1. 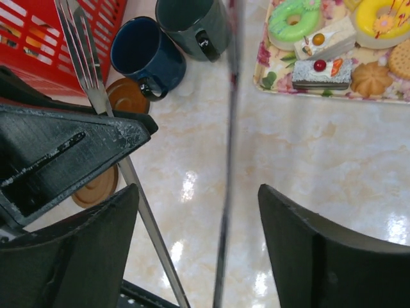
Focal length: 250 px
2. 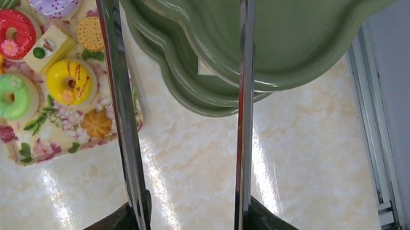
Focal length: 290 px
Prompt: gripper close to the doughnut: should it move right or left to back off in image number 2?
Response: right

